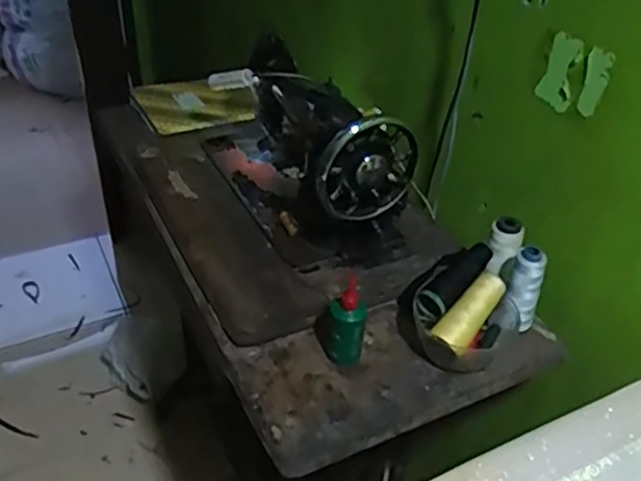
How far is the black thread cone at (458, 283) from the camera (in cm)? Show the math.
Opposite edges: (488, 246), (419, 316)
Real size ≈ 11.9 cm
Apparent size = √((488 - 419)² + (316 - 246)²) = 98 px
Focal length ≈ 660 px
Distance from the camera = focal length × real size / apparent size = 660 × 11.9 / 98 = 80.1 cm
